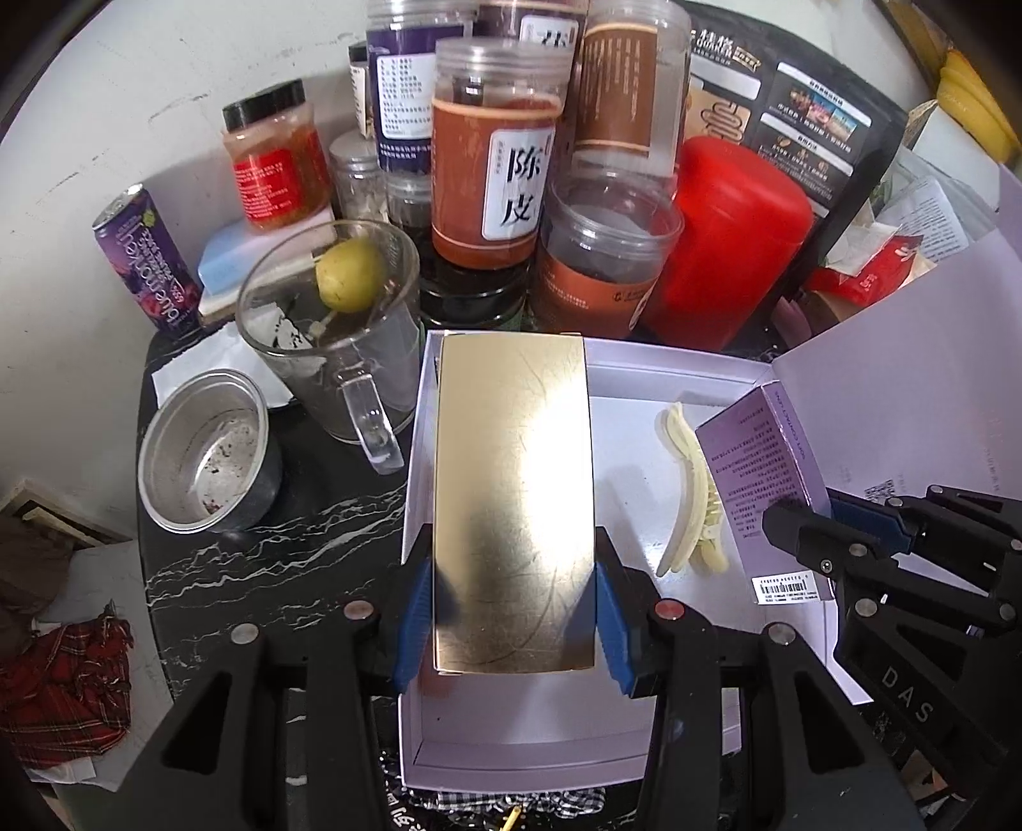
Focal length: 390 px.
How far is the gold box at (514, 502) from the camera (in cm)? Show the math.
True size ≈ 4.2 cm
Edge pixels: (434, 503), (593, 502)
Apparent size = √((593 - 434)² + (503 - 502)²) = 159 px
Distance from the camera = focal length · true size / apparent size = 390 · 4.2 / 159 = 10.3 cm
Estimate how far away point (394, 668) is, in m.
0.063
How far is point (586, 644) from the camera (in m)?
0.093
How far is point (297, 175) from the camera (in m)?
0.195
